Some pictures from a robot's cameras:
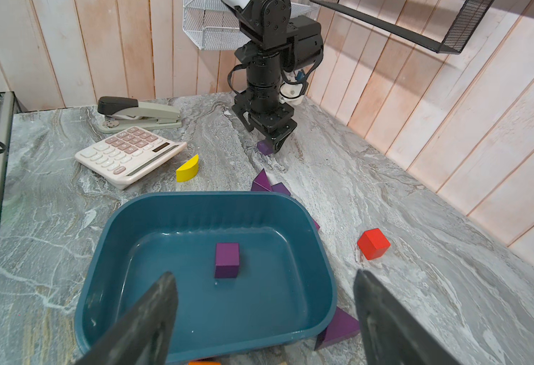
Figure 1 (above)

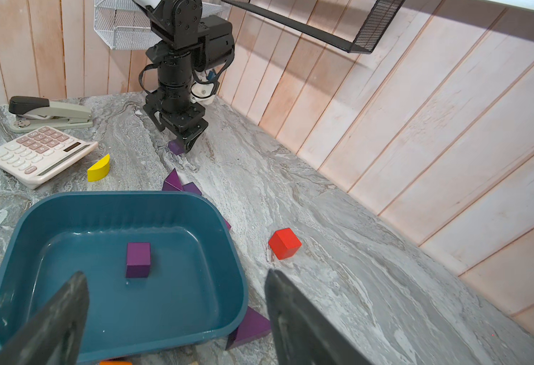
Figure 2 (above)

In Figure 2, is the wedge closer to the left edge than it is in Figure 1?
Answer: yes
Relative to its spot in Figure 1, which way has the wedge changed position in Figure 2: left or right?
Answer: left
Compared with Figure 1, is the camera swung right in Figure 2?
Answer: yes
